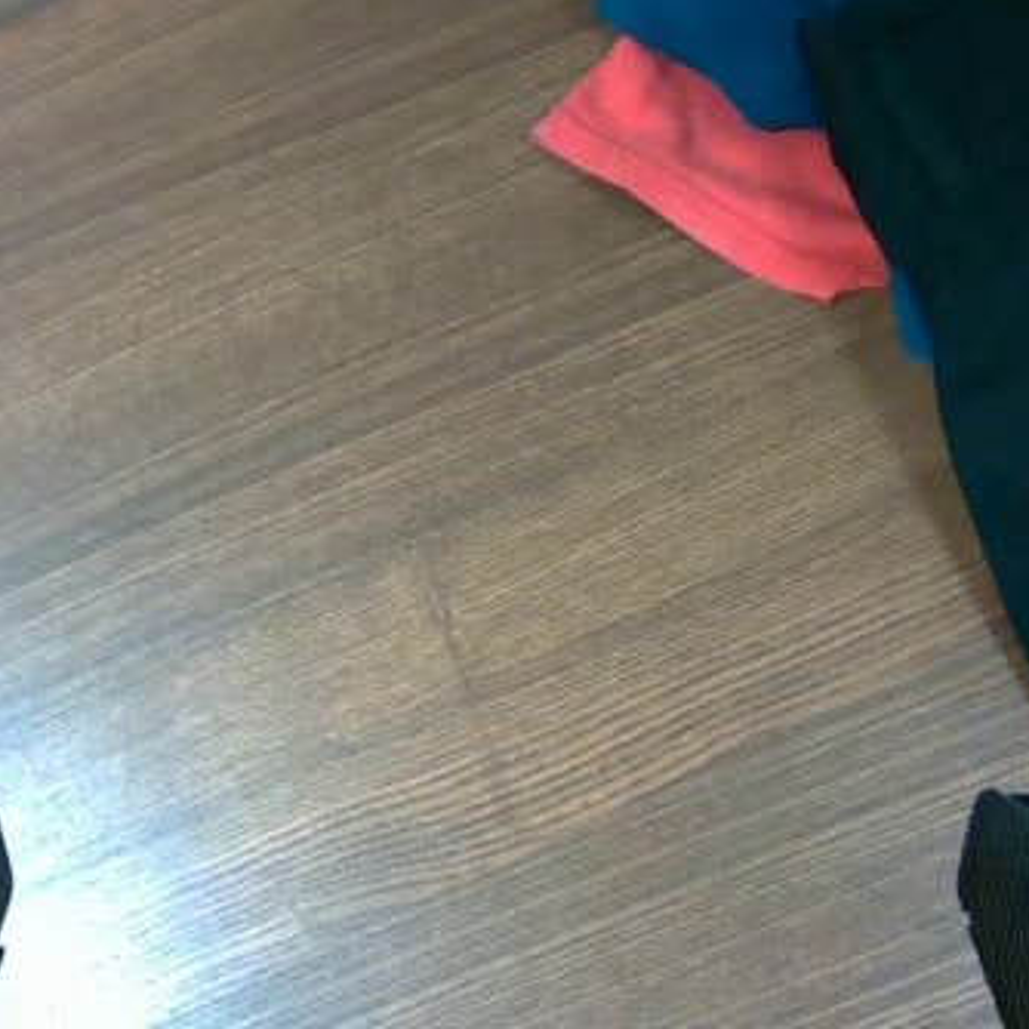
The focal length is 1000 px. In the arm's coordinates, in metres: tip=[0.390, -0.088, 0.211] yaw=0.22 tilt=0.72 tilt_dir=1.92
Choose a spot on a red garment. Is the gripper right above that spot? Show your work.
Red garment: pixel (744, 183)
Spot straight below the gripper: (587, 786)
Gap right in the image ≈ 0.059 m
Gap up in the image ≈ 0.203 m
Image right, in the arm's axes = (cos(yaw), sin(yaw)) = (cos(0.22), sin(0.22)) = (0.976, 0.218)
Image up, in the arm's axes = (-sin(yaw), cos(yaw)) = (-0.218, 0.976)
Move = gap right × image right + gap up × image up = 0.059 × (0.976, 0.218) + 0.203 × (-0.218, 0.976) = (0.013, 0.211) m
Goal = tip + move = (0.390, -0.088) + (0.013, 0.211) = (0.403, 0.123) m
Length of the move = √(0.013² + 0.211²) = 0.211 m
Lined up (within 0.02 m)? 0.211 ≥ 0.02, so no
